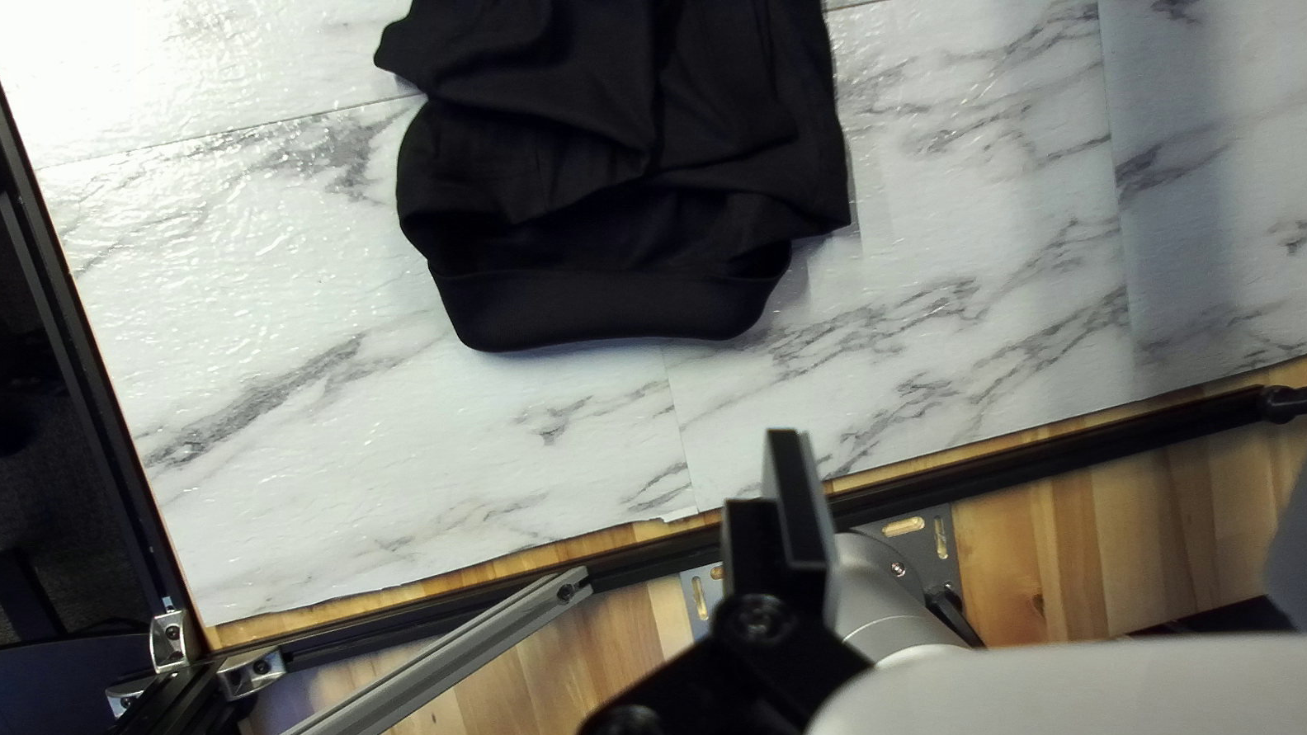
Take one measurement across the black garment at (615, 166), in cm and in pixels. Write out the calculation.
True span ≈ 25.1 cm
Endpoints: (398, 178), (843, 154)
Span in the image = √((843 - 398)² + (178 - 154)²) = 446 px
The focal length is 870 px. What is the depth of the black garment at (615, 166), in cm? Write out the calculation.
Depth = focal length · true span / span in the image = 870 · 25.1 / 446 = 49.0 cm
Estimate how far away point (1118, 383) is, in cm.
58.4
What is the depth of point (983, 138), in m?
0.537
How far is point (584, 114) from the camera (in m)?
0.472
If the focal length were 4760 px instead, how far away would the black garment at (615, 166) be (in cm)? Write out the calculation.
Depth = focal length · true span / span in the image = 4760 · 25.1 / 446 = 267.9 cm
